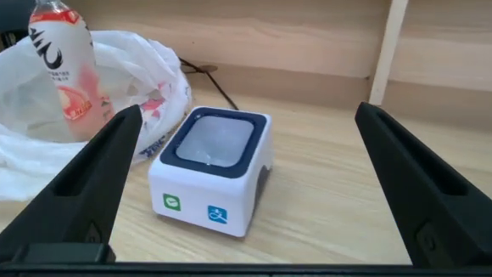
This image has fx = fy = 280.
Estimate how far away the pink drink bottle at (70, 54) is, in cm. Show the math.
Physical size ≈ 6.0 cm
Edge pixels: (46, 66), (92, 45)
Size in pixels = √((92 − 46)² + (66 − 45)²) = 51 px
Depth = focal length × physical size / size in pixels = 280 × 6.0 / 51 = 32.9 cm
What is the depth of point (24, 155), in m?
0.324
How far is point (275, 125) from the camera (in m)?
0.403
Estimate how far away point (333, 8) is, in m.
0.473
